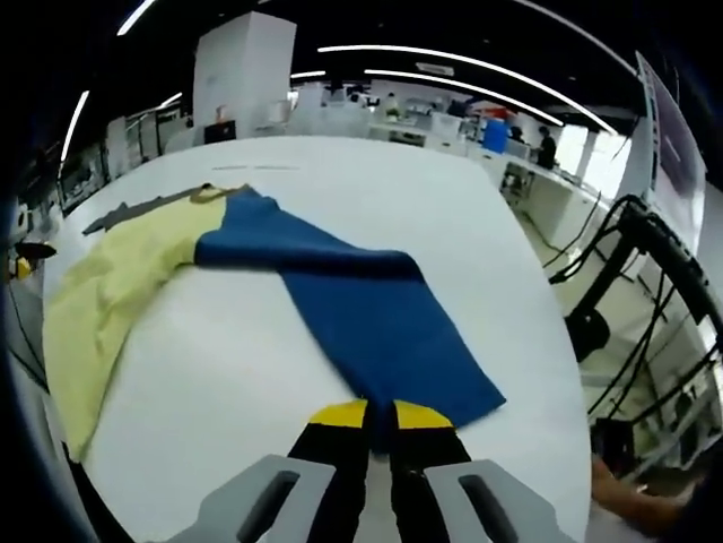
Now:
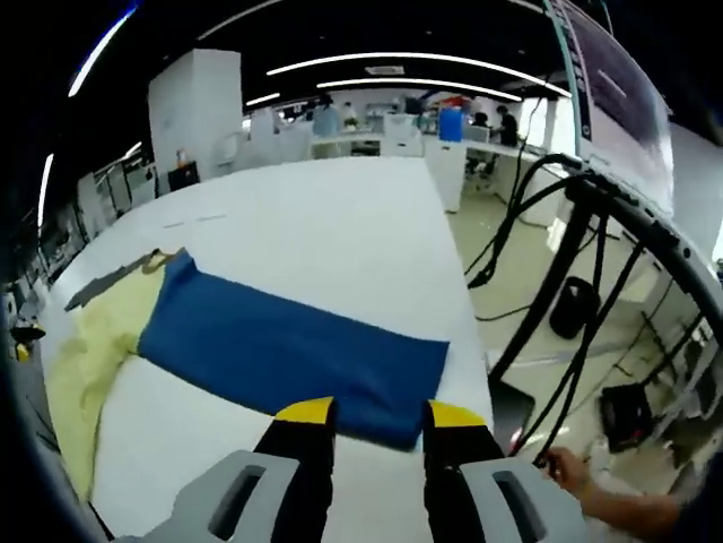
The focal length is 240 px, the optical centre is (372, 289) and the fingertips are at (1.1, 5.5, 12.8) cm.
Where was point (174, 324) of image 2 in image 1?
[242, 249]
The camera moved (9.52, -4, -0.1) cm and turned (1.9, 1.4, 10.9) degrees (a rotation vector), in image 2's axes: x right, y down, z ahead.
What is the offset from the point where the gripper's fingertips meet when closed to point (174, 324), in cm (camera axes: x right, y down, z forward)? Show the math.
In image 1: (242, 249)
Lens distortion: too large to triangulate
Depth by eye ~ 19.5 cm
Right of the camera ~ -21.7 cm
Down from the camera ~ 3.7 cm
Offset = (right, down, depth) - fingertips = (-21.7, 3.7, 19.5) - (1.1, 5.5, 12.8) = (-22.8, -1.8, 6.7) cm
Between the fingers? no
